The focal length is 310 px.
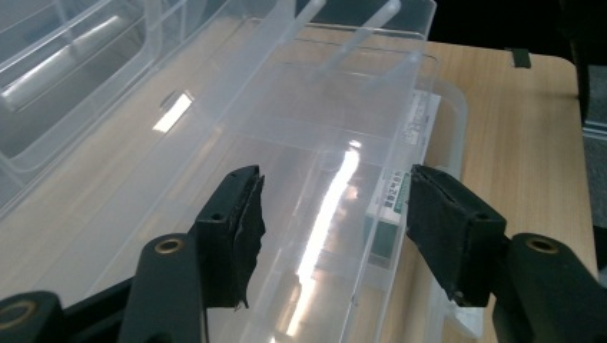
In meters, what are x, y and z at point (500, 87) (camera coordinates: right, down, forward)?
(0.255, -0.108, 0.400)

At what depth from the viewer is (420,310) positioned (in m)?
0.256

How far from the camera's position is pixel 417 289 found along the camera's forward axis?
265 mm

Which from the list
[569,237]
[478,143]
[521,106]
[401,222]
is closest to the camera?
[401,222]

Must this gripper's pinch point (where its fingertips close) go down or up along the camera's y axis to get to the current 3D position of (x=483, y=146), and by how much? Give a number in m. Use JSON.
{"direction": "up", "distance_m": 0.035}

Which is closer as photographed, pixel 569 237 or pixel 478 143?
pixel 569 237

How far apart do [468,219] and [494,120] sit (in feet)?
1.161

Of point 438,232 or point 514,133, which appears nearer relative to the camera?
point 438,232

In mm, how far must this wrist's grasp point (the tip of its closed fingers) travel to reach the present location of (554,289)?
70

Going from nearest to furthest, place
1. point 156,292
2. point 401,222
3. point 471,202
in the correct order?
point 156,292
point 471,202
point 401,222

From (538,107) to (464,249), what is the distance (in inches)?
15.64

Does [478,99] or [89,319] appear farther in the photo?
[478,99]

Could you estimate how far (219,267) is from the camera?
0.075 metres

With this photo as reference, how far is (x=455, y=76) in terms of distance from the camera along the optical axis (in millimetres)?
424

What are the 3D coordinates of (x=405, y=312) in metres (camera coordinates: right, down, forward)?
(0.085, 0.118, 0.257)

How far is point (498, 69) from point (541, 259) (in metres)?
0.448

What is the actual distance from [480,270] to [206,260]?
65 millimetres

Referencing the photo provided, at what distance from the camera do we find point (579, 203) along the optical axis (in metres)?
0.292

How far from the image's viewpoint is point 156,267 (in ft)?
0.199

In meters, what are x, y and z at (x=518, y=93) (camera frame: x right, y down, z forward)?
(0.272, -0.099, 0.391)

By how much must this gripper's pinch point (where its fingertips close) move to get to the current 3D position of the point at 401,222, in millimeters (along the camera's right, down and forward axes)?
(56, 27, 95)

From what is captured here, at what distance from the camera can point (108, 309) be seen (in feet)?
0.209

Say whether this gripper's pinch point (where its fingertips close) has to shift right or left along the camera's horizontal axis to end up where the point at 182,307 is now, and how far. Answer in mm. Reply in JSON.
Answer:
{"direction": "left", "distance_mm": 30}

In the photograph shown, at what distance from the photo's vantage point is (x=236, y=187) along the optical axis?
0.286ft

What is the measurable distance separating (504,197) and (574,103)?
0.591 feet

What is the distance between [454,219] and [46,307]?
0.085 meters

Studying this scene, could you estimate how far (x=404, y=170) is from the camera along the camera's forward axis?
23.2 centimetres
